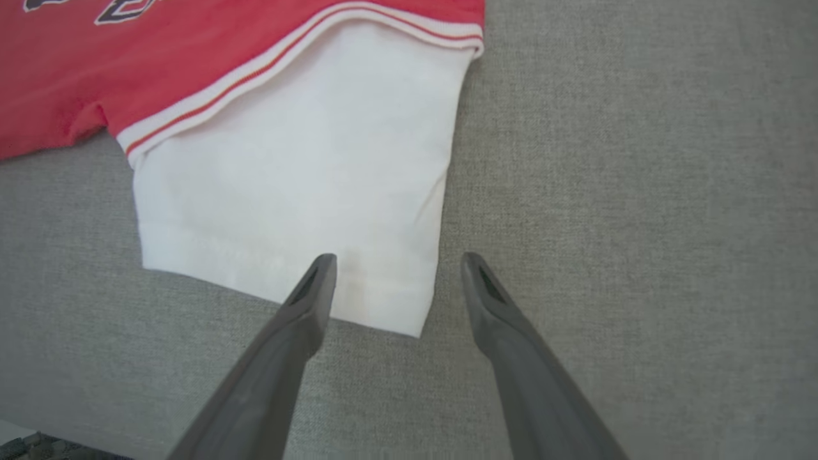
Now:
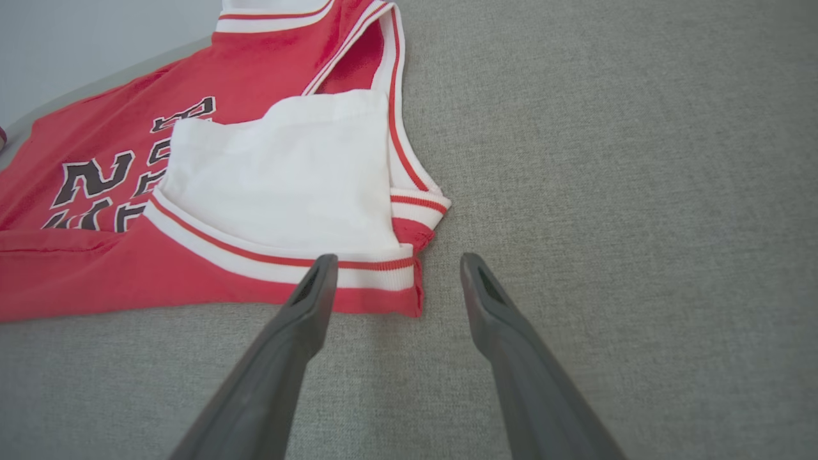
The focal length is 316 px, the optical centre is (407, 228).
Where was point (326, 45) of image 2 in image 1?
out of view
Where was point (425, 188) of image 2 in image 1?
moved
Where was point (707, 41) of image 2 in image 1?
out of view
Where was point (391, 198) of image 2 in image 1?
moved
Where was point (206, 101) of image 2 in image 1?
out of view
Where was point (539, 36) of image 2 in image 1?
out of view
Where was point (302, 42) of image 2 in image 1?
out of view
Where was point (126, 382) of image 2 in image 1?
[86, 292]
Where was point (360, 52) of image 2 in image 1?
out of view
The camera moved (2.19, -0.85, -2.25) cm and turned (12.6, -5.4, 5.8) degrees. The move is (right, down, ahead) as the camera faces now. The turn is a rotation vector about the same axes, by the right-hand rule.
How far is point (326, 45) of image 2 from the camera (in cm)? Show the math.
Match in image 1: out of view, so can't triangulate
Estimated depth ≈ 21.8 cm
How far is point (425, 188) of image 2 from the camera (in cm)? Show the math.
Match in image 1: it moved, so can't triangulate
Estimated depth ≈ 14.5 cm
